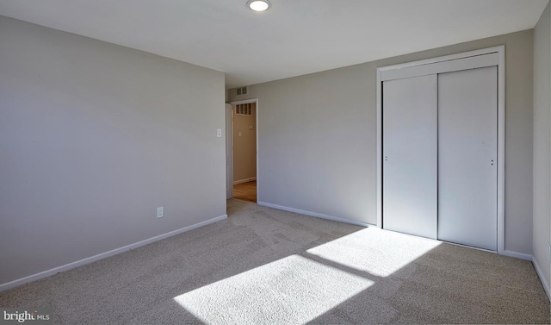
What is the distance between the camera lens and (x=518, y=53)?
2719 mm

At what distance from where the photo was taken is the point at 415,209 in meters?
3.42

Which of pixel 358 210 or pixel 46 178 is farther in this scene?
pixel 358 210

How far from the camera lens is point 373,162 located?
372 cm

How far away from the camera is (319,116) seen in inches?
167

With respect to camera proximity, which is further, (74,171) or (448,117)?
(448,117)

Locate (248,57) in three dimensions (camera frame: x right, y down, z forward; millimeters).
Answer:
(-337, -1304, 3414)

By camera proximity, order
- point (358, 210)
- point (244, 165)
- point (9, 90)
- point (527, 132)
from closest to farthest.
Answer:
point (9, 90)
point (527, 132)
point (358, 210)
point (244, 165)

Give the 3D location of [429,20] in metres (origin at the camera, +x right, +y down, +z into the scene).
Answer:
(1.35, -1.25, 2.42)

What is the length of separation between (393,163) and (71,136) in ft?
11.8

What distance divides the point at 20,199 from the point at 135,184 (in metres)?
0.99

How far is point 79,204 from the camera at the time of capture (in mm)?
2697

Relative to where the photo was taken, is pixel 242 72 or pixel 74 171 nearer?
pixel 74 171

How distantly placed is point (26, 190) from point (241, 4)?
7.89ft

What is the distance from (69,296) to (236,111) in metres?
5.85

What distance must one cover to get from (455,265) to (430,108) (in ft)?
5.69

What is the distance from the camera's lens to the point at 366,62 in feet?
12.1

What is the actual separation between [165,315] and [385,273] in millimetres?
1853

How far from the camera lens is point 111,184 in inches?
115

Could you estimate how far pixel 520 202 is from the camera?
2.75 metres

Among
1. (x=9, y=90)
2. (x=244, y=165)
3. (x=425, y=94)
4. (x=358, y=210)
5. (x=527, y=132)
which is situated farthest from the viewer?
(x=244, y=165)

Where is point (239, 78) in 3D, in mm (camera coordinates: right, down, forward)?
(-588, -1387, 4523)

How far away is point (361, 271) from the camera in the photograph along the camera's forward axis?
255 centimetres
